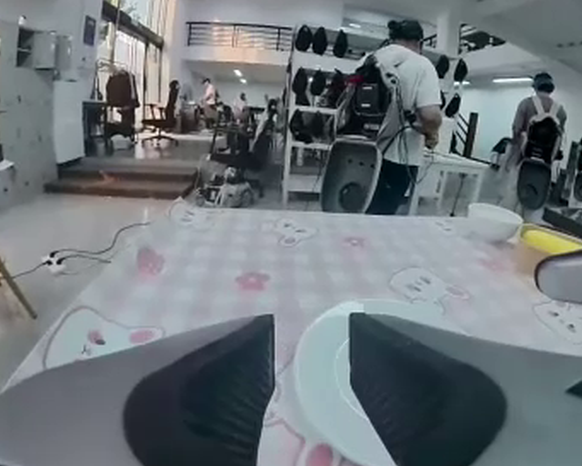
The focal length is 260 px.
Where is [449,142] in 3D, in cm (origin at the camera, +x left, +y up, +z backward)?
(-117.3, 64.1, -162.5)

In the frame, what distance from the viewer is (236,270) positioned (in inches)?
11.59

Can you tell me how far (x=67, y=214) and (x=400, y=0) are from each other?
4.47 m

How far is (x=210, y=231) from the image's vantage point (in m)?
0.37

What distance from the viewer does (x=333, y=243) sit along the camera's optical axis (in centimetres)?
37.1

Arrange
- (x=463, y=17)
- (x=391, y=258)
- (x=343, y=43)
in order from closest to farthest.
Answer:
(x=391, y=258) < (x=343, y=43) < (x=463, y=17)

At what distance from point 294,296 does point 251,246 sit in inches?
4.30

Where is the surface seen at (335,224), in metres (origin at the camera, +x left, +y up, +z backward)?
(-0.074, 0.014, -0.427)

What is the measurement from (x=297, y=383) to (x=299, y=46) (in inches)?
106.82

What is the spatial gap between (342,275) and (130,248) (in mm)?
244

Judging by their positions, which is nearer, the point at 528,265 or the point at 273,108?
the point at 528,265

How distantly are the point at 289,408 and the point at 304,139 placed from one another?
257.0 centimetres

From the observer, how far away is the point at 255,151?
8.883 ft

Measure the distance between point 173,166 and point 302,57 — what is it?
6.476 ft

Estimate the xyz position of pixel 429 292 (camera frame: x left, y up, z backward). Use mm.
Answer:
(-155, -72, -272)

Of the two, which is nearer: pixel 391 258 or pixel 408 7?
pixel 391 258

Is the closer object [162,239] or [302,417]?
[302,417]

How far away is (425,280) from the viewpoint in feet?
0.96

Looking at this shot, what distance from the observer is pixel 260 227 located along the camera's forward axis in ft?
1.31

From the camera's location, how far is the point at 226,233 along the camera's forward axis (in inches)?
14.77

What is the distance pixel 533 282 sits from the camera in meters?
0.28

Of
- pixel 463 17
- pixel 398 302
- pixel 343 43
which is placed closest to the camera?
pixel 398 302

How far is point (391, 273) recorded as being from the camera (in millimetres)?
305
